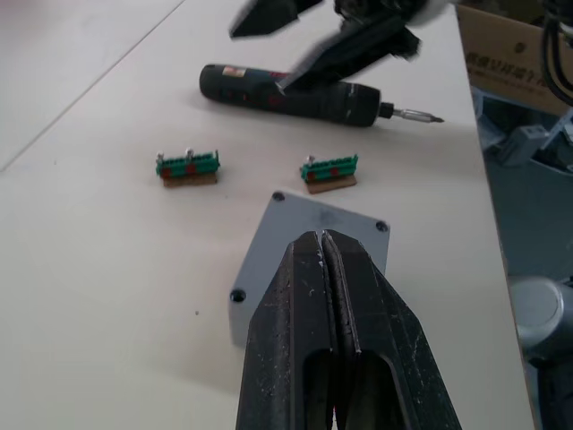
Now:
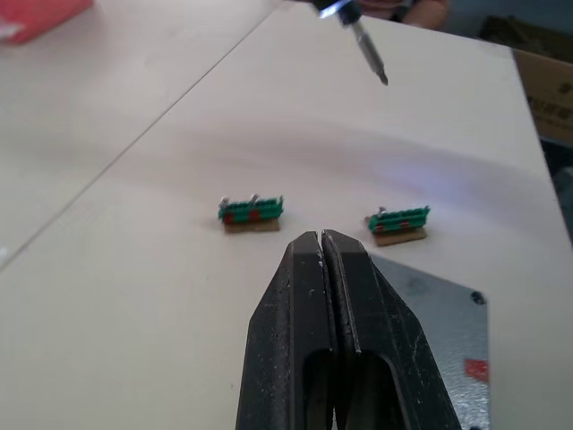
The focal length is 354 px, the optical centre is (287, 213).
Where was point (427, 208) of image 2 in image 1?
[356, 156]
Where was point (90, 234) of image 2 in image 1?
[29, 193]
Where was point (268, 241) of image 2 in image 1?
[206, 195]
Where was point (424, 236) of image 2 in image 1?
[355, 182]
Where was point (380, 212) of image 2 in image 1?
[311, 161]
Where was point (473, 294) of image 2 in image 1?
[378, 223]
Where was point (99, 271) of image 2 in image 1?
[39, 227]
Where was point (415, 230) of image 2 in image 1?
[346, 178]
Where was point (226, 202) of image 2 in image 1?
[161, 157]
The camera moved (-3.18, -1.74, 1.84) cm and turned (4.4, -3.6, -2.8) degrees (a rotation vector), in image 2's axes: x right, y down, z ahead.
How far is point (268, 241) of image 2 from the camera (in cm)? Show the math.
Match in image 1: (206, 195)
Lens distortion: small
Without the rotation = (206, 195) rotated by (-4.4, 3.6, 2.8) degrees = (229, 219)
Parallax in x = 229 - 268 = -39 px
Pixels from centre = 229 - 287 = -58 px
Depth = (focal length * move right - pixels from centre * move ahead) / parallax = (354 * (-3.18) - (-58) * 1.84) / (-39) = (-1125.72 - (-106.72)) / (-39) = -1019 / (-39) = 26.1 cm
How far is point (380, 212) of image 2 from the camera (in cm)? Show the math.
Match in image 1: (311, 161)
Lens distortion: small
Without the rotation = (311, 161) rotated by (-4.4, 3.6, 2.8) degrees = (335, 190)
Parallax in x = 335 - 380 = -45 px
Pixels from centre = 335 - 287 = 48 px
Depth = (focal length * move right - pixels from centre * move ahead) / parallax = (354 * (-3.18) - 48 * 1.84) / (-45) = (-1125.72 - 88.32) / (-45) = -1214.04 / (-45) = 27.0 cm
